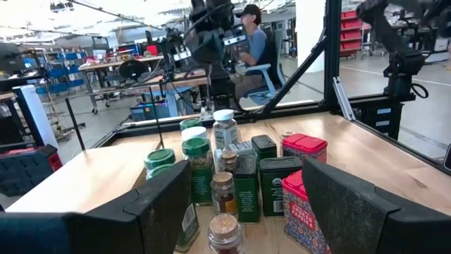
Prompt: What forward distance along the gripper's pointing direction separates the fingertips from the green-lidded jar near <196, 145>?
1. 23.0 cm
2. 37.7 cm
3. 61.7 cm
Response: 1.

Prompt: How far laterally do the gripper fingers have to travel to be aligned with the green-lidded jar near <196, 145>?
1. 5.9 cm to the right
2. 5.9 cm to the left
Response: 2.

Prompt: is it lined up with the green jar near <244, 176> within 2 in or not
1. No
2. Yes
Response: 1.

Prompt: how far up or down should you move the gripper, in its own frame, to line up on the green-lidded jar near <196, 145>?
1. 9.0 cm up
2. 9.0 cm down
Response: 2.

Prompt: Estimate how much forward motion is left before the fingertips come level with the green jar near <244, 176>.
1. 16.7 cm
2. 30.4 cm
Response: 1.

